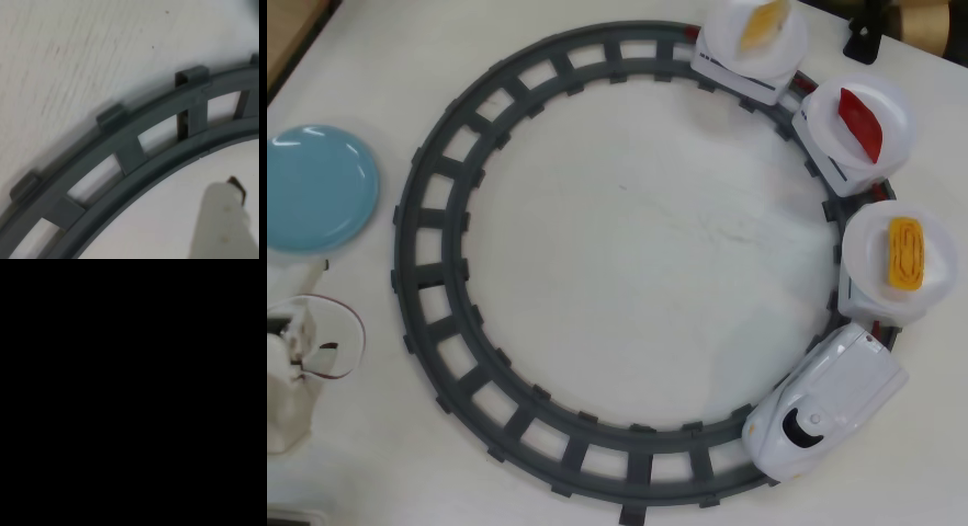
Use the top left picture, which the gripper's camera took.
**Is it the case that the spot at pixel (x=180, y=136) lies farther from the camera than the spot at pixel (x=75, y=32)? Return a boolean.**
True

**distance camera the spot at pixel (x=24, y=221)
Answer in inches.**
4.9 inches.

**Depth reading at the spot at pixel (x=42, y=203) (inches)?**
4.9 inches.

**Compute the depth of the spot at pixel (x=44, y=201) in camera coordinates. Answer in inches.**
4.9 inches.

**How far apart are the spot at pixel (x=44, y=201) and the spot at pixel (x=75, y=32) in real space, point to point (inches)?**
2.3 inches.

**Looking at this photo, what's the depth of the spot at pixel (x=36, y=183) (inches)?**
4.9 inches.

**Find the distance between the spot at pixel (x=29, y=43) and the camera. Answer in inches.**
4.2 inches.

